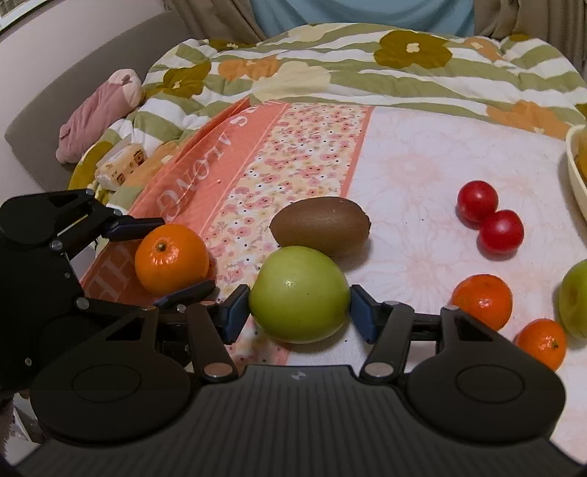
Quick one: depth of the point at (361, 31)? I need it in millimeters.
Roughly 801 mm.

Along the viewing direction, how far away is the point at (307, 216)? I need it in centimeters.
Roughly 16.2 cm.

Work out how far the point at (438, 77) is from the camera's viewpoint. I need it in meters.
Roughly 0.587 m.

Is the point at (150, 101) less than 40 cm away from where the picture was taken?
Nope.

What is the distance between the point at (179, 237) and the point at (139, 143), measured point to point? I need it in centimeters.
Roughly 65.3 cm.

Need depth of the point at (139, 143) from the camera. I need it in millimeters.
Roughly 662 mm.

